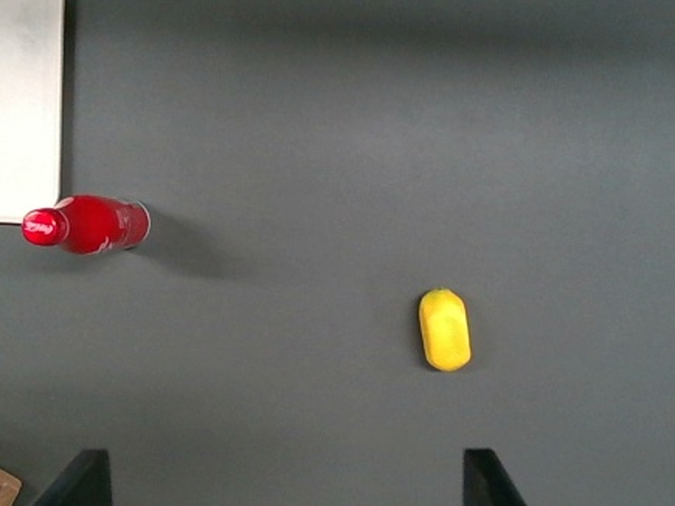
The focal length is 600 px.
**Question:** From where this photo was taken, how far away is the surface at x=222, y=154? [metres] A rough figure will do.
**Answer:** 0.61 m

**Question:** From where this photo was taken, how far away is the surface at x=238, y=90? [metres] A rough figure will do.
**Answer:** 0.61 m

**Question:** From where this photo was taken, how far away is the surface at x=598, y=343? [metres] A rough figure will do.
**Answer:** 0.64 m

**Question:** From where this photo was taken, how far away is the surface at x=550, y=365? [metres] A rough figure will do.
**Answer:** 0.63 m

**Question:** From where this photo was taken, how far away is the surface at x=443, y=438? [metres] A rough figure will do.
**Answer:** 0.64 m

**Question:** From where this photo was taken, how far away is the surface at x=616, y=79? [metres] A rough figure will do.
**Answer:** 0.62 m

